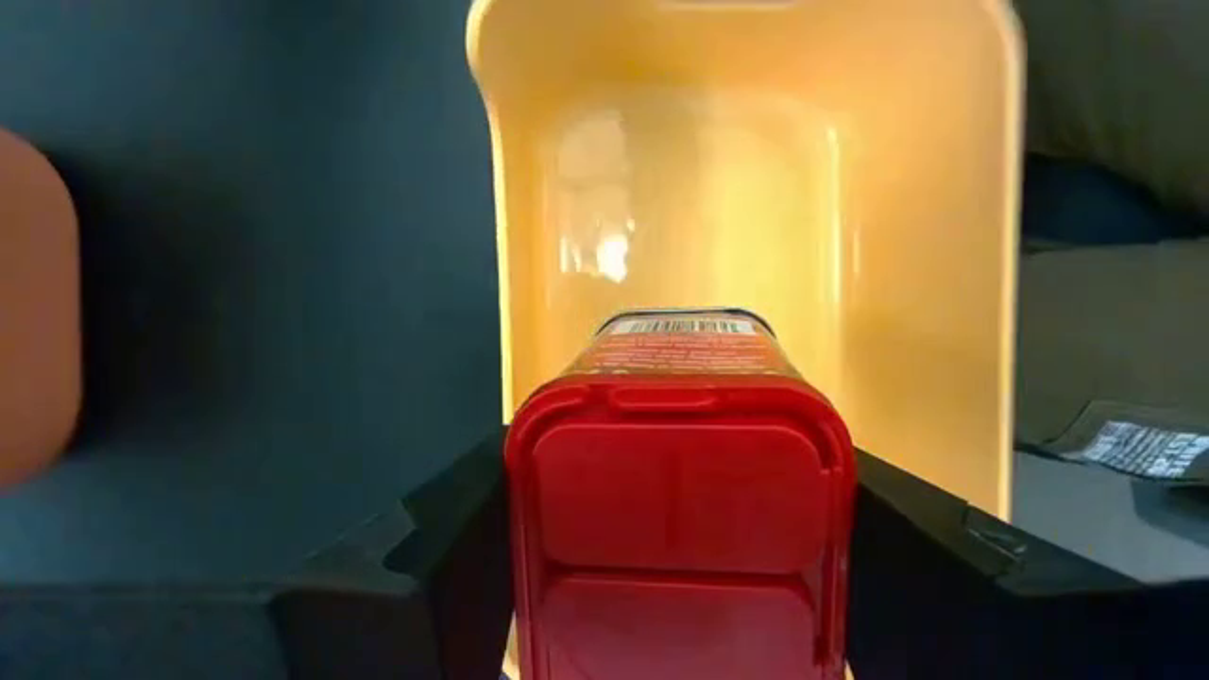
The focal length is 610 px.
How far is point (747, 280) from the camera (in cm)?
23.5
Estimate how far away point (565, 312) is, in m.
0.229
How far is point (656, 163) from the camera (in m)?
0.229
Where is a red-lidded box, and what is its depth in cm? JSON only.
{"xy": [679, 499], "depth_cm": 7.9}
